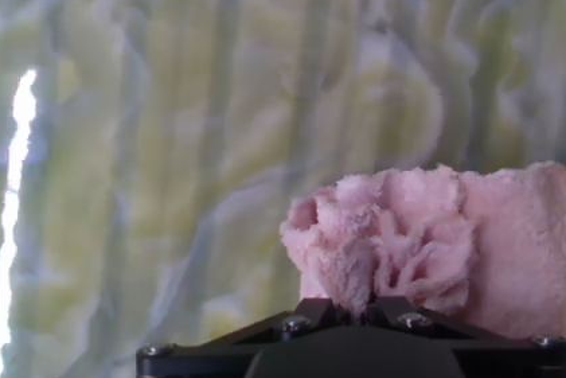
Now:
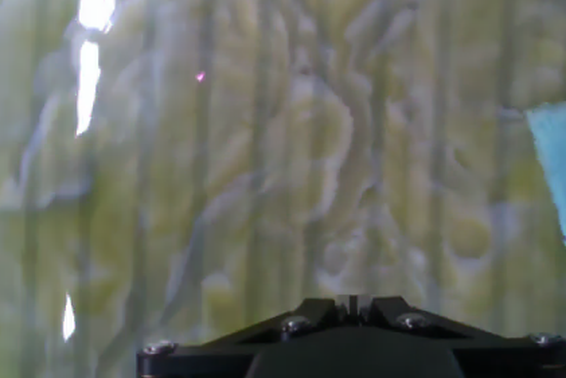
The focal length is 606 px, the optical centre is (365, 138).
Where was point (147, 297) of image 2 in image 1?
[120, 319]
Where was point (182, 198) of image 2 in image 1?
[180, 189]
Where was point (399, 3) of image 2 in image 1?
out of view
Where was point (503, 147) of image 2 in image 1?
out of view
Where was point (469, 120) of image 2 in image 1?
out of view
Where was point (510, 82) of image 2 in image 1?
out of view
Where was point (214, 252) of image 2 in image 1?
[221, 268]
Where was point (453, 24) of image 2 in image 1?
out of view
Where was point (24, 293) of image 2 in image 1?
out of view
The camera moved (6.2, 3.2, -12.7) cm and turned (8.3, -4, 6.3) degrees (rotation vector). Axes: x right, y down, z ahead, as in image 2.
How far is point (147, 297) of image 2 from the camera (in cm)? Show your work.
In image 1: (120, 319)
Lens distortion: small
Corrected for the turn = (120, 319) rotated by (-8.3, 4, -6.3) degrees = (182, 439)
Shift in y = 439 - 297 = 142 px
Pixels from centre = 439 - 138 = 301 px
Depth = (focal length × move down - pixels from centre × move ahead) / shift = (606 × 3.2 - 301 × (-12.7)) / 142 = (1939.2 - (-3822.7)) / 142 = 5761.9 / 142 = 40.6 cm
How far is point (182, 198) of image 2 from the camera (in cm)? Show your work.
In image 1: (180, 189)
Lens distortion: small
Corrected for the turn = (180, 189) rotated by (-8.3, 4, -6.3) degrees = (233, 295)
Shift in y = 295 - 198 = 97 px
Pixels from centre = 295 - 138 = 157 px
Depth = (focal length × move down - pixels from centre × move ahead) / shift = (606 × 3.2 - 157 × (-12.7)) / 97 = (1939.2 - (-1993.9)) / 97 = 3933.1 / 97 = 40.5 cm
